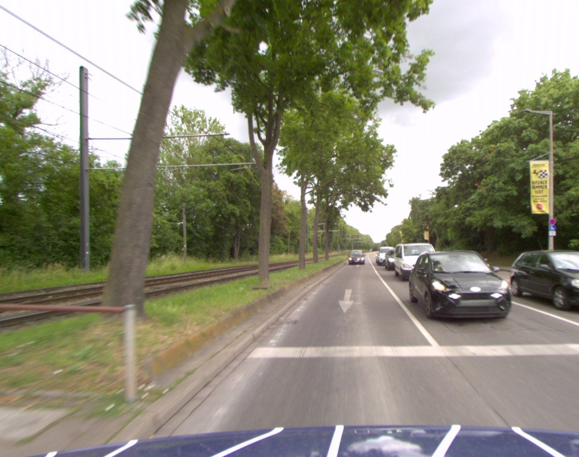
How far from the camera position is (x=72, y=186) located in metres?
22.2

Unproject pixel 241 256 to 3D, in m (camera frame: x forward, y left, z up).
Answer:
(44.76, 5.61, -3.67)

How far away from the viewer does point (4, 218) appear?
1977cm

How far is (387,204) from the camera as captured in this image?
3003 cm

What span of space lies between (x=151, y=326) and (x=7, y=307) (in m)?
9.36

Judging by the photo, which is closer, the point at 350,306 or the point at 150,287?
the point at 350,306

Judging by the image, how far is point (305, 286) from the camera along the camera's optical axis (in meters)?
14.5

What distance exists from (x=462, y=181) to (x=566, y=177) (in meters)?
9.92

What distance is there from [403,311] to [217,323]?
15.6 ft

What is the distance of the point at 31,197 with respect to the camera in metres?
20.2

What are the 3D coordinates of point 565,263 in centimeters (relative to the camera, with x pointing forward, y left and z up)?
(855, -779, -96)

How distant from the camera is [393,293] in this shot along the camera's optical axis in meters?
12.0

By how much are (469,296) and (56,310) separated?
1183cm

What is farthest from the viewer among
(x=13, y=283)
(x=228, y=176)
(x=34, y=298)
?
(x=228, y=176)

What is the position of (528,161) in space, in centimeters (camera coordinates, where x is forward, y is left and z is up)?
(2298, -1744, 492)

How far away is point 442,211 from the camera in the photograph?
38330mm

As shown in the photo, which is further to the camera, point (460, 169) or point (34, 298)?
point (460, 169)

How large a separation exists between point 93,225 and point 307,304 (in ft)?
56.6

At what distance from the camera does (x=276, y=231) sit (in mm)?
55434

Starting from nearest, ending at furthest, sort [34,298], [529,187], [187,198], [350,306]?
[350,306] < [34,298] < [529,187] < [187,198]

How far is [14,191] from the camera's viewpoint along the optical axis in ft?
63.6

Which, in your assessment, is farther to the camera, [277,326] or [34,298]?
[34,298]

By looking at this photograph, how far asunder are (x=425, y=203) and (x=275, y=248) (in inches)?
1149
